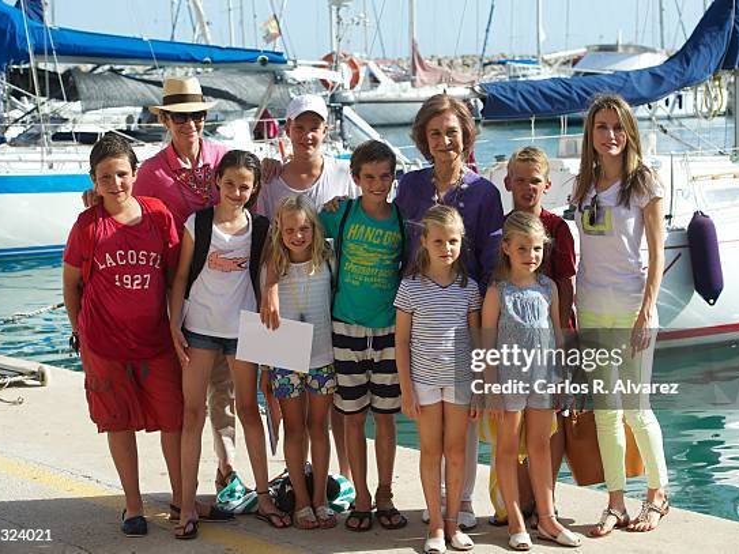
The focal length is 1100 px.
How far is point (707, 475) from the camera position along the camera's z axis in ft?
26.5

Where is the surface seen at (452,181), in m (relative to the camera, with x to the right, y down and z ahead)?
(0.36, -0.41, 4.80)

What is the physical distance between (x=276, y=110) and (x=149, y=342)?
20.4 m

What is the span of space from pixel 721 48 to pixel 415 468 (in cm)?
984

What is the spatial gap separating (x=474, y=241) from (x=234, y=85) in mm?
19740

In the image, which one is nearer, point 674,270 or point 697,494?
point 697,494

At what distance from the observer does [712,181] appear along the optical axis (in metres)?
12.2

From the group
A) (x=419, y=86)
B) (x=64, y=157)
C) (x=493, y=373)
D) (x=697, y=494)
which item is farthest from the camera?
(x=419, y=86)

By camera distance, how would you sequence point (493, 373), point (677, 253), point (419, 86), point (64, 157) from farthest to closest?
point (419, 86), point (64, 157), point (677, 253), point (493, 373)

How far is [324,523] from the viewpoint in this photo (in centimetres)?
488

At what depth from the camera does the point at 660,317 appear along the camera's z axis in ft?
35.7

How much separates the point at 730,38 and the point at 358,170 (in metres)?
10.4

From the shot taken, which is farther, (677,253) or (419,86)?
(419,86)

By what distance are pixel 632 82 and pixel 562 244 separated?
9610 mm

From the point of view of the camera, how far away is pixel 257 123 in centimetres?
2390

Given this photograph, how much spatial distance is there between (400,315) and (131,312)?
1171 mm

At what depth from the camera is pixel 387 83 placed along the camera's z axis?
44.9 meters

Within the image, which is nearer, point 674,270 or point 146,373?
point 146,373

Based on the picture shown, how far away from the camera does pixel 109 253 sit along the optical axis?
15.4ft

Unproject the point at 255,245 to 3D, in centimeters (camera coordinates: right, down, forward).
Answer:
(-50, -14, 488)

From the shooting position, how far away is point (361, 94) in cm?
2074

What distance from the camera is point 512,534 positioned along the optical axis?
4620 mm

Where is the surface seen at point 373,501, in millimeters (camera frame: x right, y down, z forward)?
(19, 1069, 5250)
